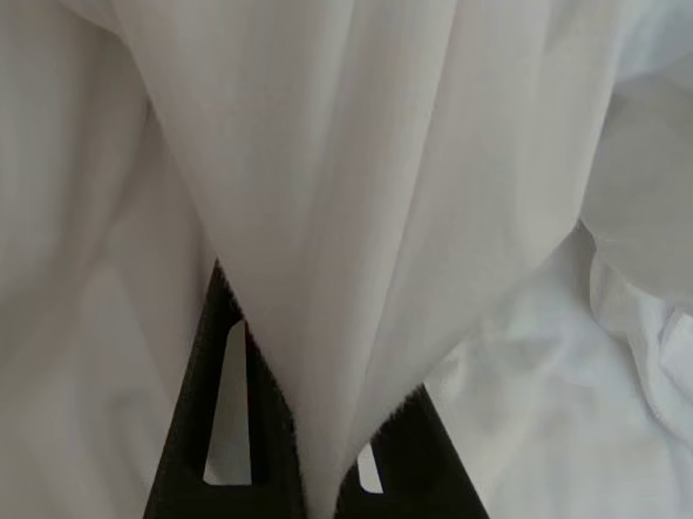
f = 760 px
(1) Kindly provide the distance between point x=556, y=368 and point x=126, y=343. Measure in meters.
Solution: about 0.133 m
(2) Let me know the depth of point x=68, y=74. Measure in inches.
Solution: about 6.4 in
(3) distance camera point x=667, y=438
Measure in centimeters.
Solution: about 25.6 cm
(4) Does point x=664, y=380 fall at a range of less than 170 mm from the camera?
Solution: no
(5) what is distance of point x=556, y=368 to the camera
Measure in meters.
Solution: about 0.239 m
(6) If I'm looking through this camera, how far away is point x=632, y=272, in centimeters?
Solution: about 24.4 cm
